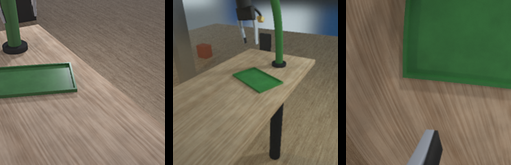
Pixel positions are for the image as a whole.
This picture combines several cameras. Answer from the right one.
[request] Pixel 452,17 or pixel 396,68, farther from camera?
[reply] pixel 396,68
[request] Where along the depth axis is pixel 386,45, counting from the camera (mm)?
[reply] 303 millimeters
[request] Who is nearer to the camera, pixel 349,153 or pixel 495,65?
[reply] pixel 495,65
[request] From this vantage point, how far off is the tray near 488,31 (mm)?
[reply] 265 millimeters
